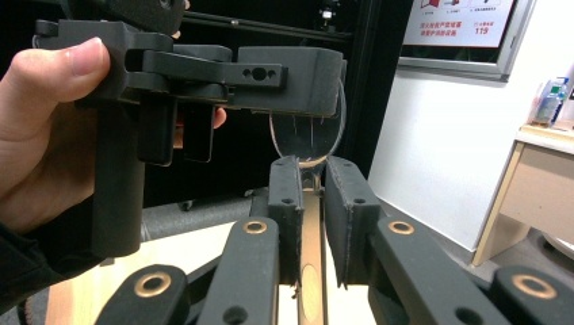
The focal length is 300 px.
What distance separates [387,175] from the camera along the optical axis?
6.322ft

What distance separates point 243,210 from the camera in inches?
70.35

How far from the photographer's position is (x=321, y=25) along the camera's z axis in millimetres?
1511

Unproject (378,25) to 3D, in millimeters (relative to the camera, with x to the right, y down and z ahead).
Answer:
(467, -696, 1487)

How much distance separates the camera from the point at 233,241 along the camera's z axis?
2.49 inches

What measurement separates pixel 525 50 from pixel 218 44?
1309 millimetres

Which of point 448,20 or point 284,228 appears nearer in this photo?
point 284,228

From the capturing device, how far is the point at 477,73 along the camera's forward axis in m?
1.368

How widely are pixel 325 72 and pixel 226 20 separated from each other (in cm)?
130.5

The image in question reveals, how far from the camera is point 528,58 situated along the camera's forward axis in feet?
4.000

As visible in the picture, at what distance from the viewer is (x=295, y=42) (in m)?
1.484

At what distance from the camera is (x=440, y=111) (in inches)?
61.57

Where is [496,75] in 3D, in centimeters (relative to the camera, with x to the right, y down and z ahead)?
(93.1, -38.6, 129.5)

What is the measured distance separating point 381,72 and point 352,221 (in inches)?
62.37

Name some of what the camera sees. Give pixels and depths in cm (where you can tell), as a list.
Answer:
- wall poster [465,26]: 139.5 cm
- spoon [307,138]

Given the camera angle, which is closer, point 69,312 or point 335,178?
point 335,178

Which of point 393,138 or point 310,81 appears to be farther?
point 393,138

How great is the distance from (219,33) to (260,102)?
1.324m
